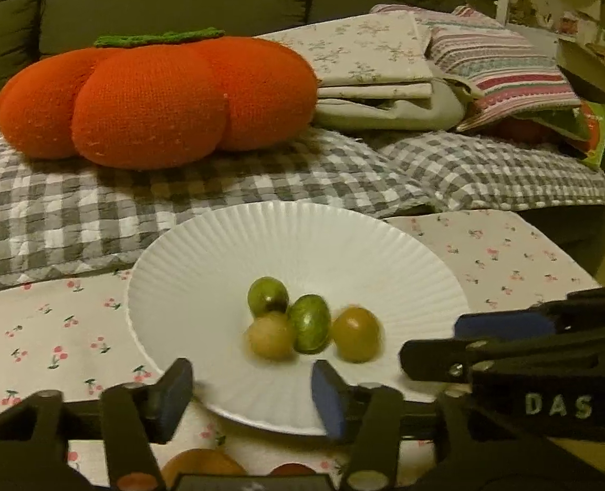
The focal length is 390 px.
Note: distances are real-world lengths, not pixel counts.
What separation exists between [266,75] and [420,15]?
0.49 m

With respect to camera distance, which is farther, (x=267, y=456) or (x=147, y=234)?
(x=147, y=234)

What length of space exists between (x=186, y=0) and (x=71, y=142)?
580 mm

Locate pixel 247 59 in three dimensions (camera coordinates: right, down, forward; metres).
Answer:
(-0.046, -0.172, 0.328)

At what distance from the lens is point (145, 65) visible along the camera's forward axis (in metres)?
0.28

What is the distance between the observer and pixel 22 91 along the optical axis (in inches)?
10.13

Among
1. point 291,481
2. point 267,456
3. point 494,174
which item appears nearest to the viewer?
point 291,481

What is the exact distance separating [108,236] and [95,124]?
8.8cm

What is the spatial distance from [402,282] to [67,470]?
249 mm

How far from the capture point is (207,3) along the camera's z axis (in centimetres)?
68.2

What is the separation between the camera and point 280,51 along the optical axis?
0.36 m

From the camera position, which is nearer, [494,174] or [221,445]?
[221,445]

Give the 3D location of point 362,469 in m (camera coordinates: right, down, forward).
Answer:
(0.012, 0.041, 0.064)

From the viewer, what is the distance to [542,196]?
0.51 meters

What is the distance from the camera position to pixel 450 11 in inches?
36.29

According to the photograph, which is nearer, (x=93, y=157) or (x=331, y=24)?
(x=93, y=157)

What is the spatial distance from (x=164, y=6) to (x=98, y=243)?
635 mm

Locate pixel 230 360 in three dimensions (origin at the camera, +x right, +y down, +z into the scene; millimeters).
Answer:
(-39, 63, 206)

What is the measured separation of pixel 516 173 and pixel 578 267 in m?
0.20

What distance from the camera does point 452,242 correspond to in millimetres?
370

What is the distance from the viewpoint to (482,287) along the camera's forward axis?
1.060 ft

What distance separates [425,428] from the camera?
88 mm

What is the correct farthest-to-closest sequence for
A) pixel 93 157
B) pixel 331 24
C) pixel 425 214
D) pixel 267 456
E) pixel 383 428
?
1. pixel 331 24
2. pixel 425 214
3. pixel 93 157
4. pixel 267 456
5. pixel 383 428
